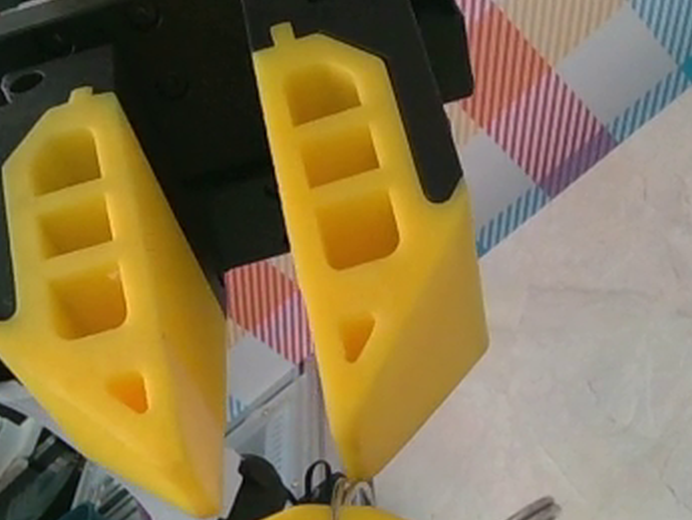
Is it the spot at pixel <113, 380> or the spot at pixel <195, 235> that's farther from the camera? -> The spot at pixel <195, 235>.
How far away does the spot at pixel <584, 284> sit from the point where this was shot? -> 64.9 centimetres.
Tell me the distance from the camera to the spot at pixel <79, 260>. -> 11.3 centimetres.
What's the camera depth reading for the spot at pixel <596, 310>? -> 62.0 centimetres.
What distance is there between the spot at pixel <378, 211> and the spot at pixel <484, 330>? -> 2.5 centimetres.
What's the distance from my viewpoint to the spot at pixel <378, 211>? -> 11.1 centimetres.
Give me the direct distance from the spot at pixel <195, 235> to the spot at pixel <113, 380>. -> 5.8 centimetres.
